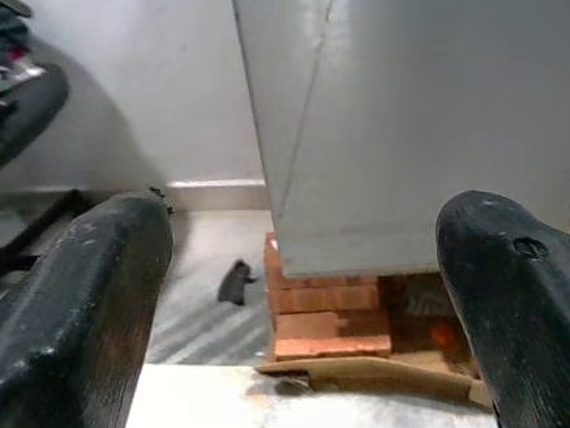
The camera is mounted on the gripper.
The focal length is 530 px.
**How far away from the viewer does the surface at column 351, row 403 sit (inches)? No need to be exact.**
~37in.

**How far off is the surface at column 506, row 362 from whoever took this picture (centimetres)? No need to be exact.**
~8cm.

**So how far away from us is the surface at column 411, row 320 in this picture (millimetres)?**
~1036mm.

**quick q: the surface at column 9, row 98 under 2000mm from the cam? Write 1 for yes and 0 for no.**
1

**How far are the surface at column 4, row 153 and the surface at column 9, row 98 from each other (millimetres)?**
~126mm.

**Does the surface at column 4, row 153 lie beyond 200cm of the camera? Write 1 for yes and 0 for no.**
0

